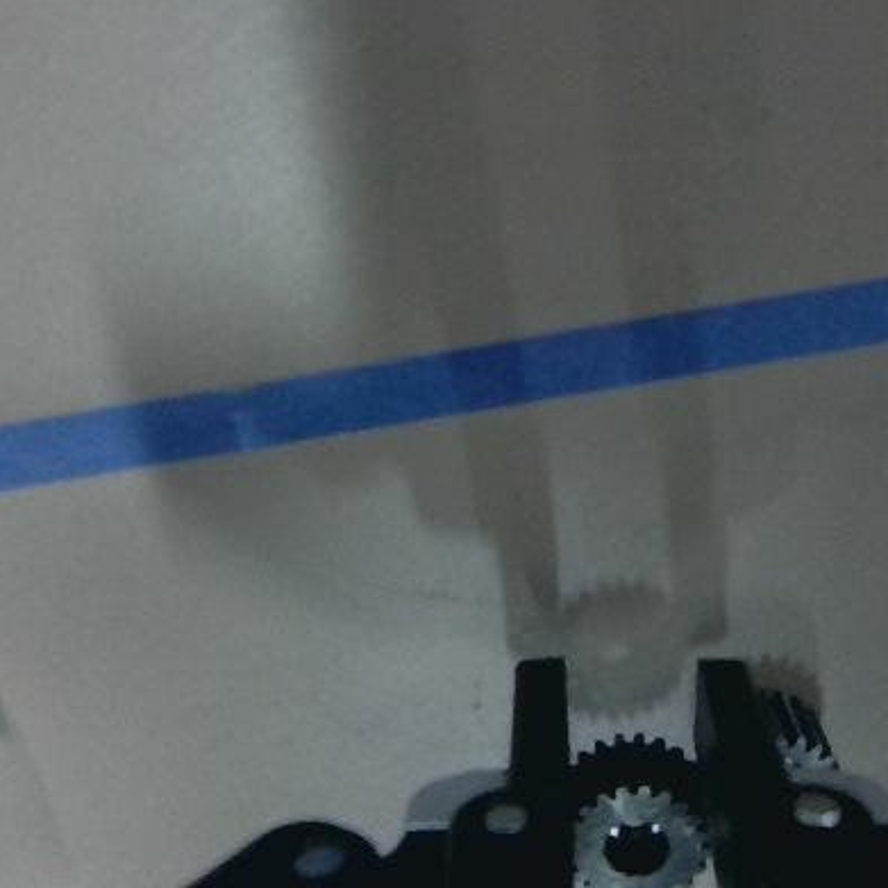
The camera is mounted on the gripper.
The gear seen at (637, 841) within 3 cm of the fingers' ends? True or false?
True

